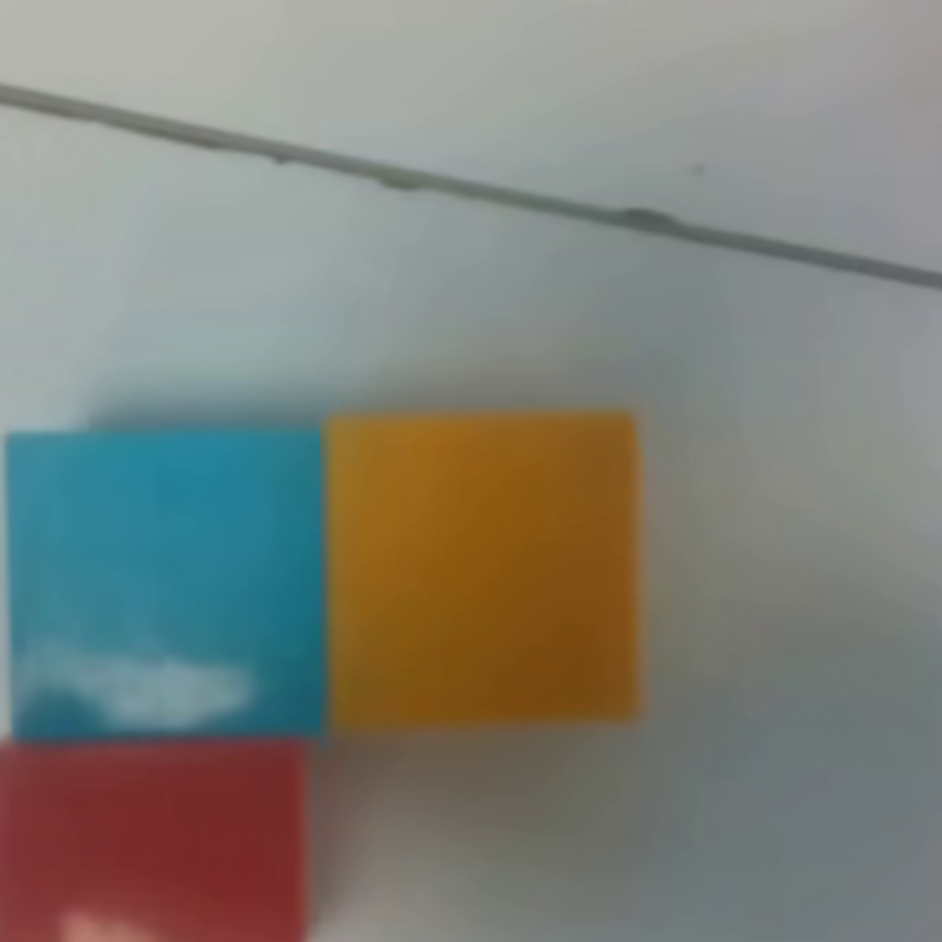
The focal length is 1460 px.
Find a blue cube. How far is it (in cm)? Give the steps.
Location: (169, 585)
Edges: (9, 584), (324, 579)
Apparent span = sqrt((324 - 9)^2 + (584 - 579)^2) = 315 px
Physical span ≈ 3.9 cm
Depth = focal length * physical span / apparent span = 1460 * 3.9 / 315 = 18.1 cm
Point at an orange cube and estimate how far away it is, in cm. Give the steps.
Location: (486, 570)
Edges: (482, 411), (486, 724)
Apparent span = sqrt((486 - 482)^2 + (724 - 411)^2) = 313 px
Physical span ≈ 3.9 cm
Depth = focal length * physical span / apparent span = 1460 * 3.9 / 313 = 18.2 cm
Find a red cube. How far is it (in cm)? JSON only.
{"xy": [147, 892], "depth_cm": 17.9}
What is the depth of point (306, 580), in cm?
18.4
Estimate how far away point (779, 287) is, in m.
0.219
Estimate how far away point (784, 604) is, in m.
0.222
